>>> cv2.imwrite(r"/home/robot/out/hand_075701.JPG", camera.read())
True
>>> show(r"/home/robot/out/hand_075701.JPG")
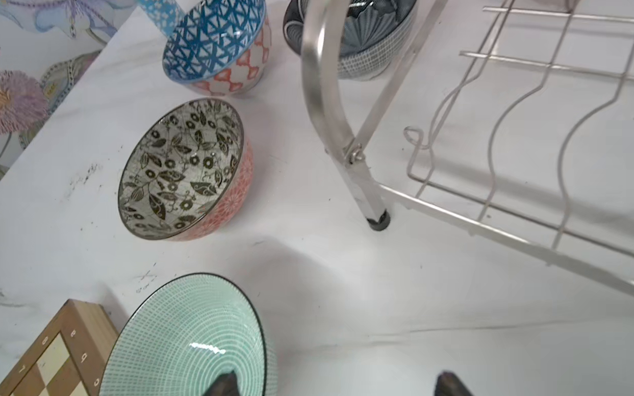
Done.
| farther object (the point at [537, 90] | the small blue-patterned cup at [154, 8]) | The small blue-patterned cup at [154, 8]. |
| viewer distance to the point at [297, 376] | 226 mm. |
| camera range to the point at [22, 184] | 468 mm. |
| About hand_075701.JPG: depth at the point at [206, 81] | 310 mm. |
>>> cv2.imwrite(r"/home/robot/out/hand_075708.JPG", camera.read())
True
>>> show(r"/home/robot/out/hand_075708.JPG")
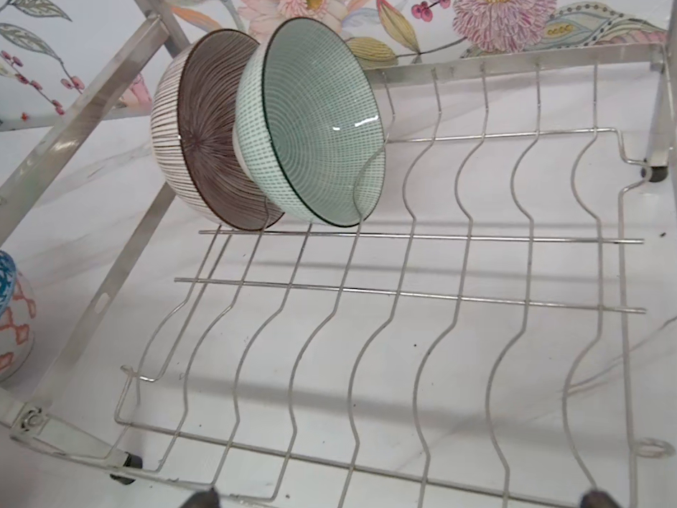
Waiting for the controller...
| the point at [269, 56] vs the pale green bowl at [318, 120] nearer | The point at [269, 56]. |
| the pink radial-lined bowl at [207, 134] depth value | 279 mm. |
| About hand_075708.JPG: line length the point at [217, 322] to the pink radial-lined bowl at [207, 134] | 138 mm. |
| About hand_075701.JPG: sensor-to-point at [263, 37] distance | 316 mm. |
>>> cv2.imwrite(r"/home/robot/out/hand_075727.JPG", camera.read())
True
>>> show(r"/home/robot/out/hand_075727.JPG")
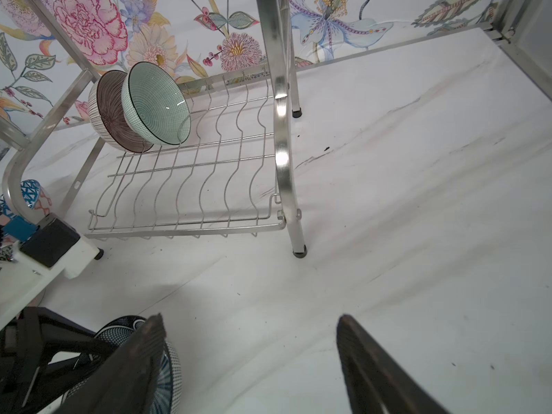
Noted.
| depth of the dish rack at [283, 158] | 175 mm. |
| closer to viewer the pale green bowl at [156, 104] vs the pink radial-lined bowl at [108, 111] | The pink radial-lined bowl. |
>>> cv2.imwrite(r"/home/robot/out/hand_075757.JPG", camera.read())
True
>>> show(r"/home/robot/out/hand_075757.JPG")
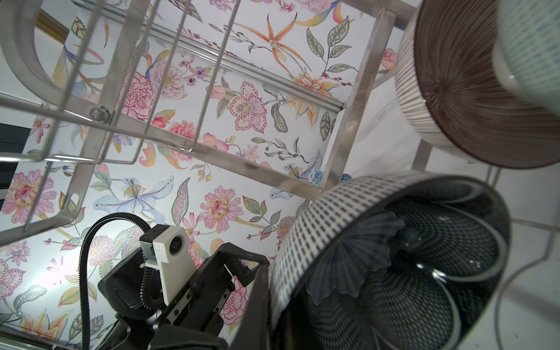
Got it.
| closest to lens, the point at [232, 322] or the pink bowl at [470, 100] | The pink bowl at [470, 100]. |
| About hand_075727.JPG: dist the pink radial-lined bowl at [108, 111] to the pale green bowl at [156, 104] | 76 mm. |
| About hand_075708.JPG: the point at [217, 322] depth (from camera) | 362 mm. |
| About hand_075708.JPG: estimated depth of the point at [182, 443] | 316 mm. |
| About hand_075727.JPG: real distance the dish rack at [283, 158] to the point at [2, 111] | 893 mm. |
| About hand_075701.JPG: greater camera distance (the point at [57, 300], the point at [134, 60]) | The point at [134, 60]. |
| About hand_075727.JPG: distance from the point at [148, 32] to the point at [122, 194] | 318 mm. |
